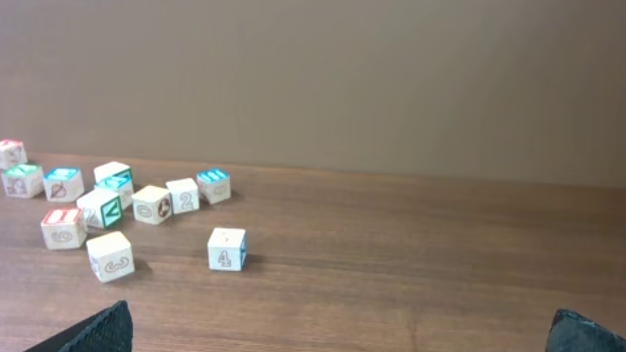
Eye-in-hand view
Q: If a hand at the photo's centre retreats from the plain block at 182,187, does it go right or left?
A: Right.
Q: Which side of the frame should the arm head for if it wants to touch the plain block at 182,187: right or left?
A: Left.
